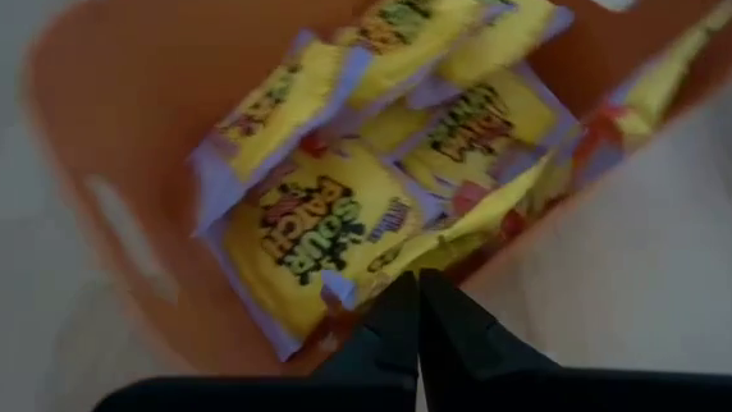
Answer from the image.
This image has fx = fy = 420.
Between the spot at pixel 39,17 and the spot at pixel 419,161, the one that comes first in depth is the spot at pixel 419,161.
Judging by eye, the spot at pixel 49,257 is 17 cm from the camera.
The Euclidean distance from the spot at pixel 49,257 to the spot at pixel 239,289 measures 9 cm.
The distance from the camera to the spot at pixel 547,293 comes out to 17 cm.
The camera is separated from the spot at pixel 722,198 by 19 cm.
Relative to the camera, the spot at pixel 239,289 sits at a depth of 16 cm.
